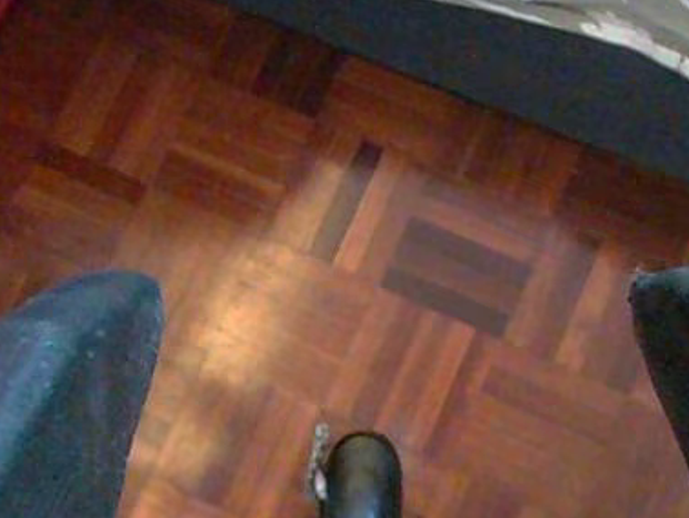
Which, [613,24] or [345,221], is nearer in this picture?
[613,24]

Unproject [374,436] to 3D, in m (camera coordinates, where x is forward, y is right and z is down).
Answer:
(0.671, 0.028, 0.164)

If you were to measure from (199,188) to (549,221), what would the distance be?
338 millimetres

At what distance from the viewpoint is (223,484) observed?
2.240 feet

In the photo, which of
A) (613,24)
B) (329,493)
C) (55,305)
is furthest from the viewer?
(329,493)

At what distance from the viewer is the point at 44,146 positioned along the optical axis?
2.395 feet

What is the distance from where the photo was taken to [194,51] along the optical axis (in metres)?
0.72

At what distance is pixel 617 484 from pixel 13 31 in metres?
0.73

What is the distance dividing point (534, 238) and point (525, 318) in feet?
0.25

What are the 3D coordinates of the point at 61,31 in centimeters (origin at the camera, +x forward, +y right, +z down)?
(73.5, -28.4, -22.8)

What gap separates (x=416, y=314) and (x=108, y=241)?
0.31 metres

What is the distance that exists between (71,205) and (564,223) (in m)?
0.48

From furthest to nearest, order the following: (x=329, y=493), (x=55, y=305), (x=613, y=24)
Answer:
1. (x=329, y=493)
2. (x=613, y=24)
3. (x=55, y=305)

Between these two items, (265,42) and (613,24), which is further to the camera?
(265,42)

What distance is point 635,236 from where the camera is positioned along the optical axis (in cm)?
66.6

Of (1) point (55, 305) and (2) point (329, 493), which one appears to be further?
(2) point (329, 493)

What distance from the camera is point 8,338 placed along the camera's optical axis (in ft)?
0.24

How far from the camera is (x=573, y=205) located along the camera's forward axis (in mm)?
675

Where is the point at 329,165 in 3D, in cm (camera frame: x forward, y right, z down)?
(70.0, -1.4, -9.1)

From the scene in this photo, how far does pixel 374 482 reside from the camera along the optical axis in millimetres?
641

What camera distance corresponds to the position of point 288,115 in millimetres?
708

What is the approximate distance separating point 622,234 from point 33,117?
58.7cm

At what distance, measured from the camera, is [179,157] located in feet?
2.35
